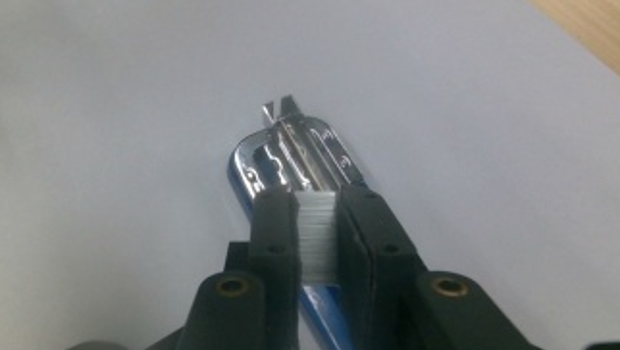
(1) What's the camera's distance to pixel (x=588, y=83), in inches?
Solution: 10.3 inches
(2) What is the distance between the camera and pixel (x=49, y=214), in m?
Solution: 0.196 meters
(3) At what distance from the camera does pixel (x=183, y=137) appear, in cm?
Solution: 22.5 centimeters
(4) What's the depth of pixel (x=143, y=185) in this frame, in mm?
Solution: 208 millimeters
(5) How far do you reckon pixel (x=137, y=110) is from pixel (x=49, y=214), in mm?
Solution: 74 millimeters
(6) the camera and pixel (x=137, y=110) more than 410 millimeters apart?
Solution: No
